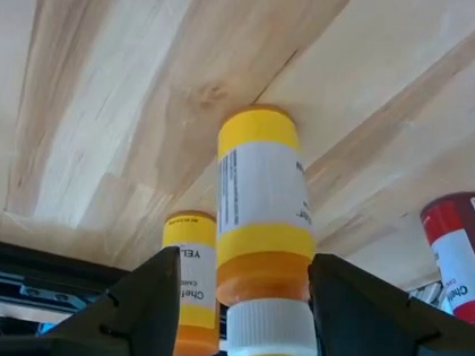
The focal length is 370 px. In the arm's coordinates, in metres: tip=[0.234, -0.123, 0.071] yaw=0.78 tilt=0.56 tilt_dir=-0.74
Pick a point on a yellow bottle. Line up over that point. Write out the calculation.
Yellow bottle: pixel (266, 244)
Going straight down, the gripper lands at: (245, 216)
Gap right in the picture ≈ 0.006 m
Gap up in the picture ≈ -0.002 m
Picture right, in the arm's axes = (cos(yaw), sin(yaw)) = (cos(0.78), sin(0.78)) = (0.711, 0.703)
Picture up, in the arm's axes = (-sin(yaw), cos(yaw)) = (-0.703, 0.711)
Move = gap right * picture right + gap up * picture up = 0.006 * (0.711, 0.703) + (-0.002) * (-0.703, 0.711) = (0.006, 0.003) m
Goal = tip + move = (0.234, -0.123) + (0.006, 0.003) = (0.240, -0.120) m
Distance to move = sqrt(0.006^2 + 0.003^2) = 0.007 m
Lined up to begin with (within 0.02 m)? 0.007 < 0.02, so yes
